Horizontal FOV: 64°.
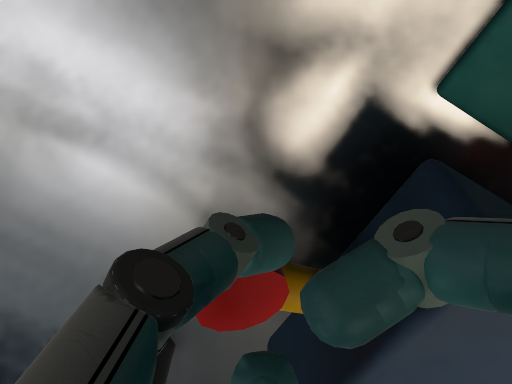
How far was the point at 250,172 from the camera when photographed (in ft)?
0.746

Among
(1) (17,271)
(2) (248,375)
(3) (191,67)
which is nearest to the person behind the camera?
(2) (248,375)

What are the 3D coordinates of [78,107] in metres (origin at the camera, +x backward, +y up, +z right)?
(-0.213, 0.044, -0.092)

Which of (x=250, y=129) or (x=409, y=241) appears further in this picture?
(x=250, y=129)

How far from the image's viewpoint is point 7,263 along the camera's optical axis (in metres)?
0.266

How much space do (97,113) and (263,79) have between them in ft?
0.290

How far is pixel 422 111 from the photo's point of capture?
0.680 feet

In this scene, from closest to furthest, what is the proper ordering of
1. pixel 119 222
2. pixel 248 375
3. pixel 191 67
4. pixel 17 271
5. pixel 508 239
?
1. pixel 508 239
2. pixel 248 375
3. pixel 191 67
4. pixel 119 222
5. pixel 17 271

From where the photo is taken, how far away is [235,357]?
11.84 inches

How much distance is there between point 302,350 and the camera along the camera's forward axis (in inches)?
7.63

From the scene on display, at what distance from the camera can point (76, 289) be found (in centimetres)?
27.4

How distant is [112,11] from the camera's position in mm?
190

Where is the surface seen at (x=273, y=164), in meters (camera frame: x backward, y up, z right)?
(-0.225, 0.015, 0.010)

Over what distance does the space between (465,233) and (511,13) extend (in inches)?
5.74

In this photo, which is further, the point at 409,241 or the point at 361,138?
the point at 361,138

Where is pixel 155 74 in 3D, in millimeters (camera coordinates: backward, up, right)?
(-203, 58, -50)

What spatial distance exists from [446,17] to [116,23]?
15.2 centimetres

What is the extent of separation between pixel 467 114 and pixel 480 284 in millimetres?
157

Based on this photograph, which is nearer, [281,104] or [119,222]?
[281,104]

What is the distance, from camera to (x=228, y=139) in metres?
0.219

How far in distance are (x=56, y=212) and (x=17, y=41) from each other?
0.319 ft

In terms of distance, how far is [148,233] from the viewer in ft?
0.820

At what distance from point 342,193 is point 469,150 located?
6.9 cm
